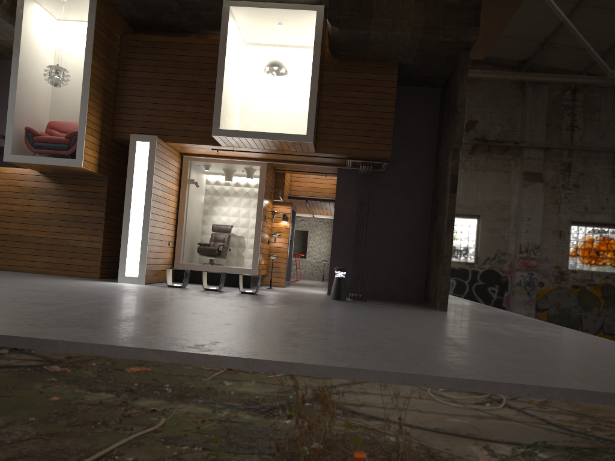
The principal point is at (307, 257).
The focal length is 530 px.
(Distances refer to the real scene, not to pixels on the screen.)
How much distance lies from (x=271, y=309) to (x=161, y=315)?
214cm

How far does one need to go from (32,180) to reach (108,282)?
3.05 metres

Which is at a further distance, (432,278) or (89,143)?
(432,278)

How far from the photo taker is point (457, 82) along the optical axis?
1052 centimetres

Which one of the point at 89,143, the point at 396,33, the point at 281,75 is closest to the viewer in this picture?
the point at 396,33

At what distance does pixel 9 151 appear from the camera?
34.3 feet

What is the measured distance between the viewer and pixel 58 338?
13.6ft

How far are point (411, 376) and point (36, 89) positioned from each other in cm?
1061

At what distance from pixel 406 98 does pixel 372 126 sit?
1955 millimetres

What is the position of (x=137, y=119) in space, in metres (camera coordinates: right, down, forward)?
(-3.68, -2.98, 11.49)

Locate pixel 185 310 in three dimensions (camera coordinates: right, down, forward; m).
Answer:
(-1.56, 0.69, 6.83)

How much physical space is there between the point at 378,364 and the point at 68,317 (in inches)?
125

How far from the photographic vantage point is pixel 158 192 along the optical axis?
11.3 meters

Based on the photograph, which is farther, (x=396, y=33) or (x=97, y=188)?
(x=97, y=188)

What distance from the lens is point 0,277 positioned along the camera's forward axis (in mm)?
9715

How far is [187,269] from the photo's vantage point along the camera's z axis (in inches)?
430

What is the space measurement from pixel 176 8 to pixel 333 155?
442 cm

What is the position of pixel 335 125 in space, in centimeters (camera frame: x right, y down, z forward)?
(59, -277, 1123)

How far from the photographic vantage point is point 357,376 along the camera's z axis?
3.94m

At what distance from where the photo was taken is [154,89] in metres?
11.5

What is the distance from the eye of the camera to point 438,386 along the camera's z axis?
3.91 metres

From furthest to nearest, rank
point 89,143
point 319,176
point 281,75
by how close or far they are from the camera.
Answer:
point 319,176 → point 281,75 → point 89,143

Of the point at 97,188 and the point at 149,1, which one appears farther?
the point at 97,188
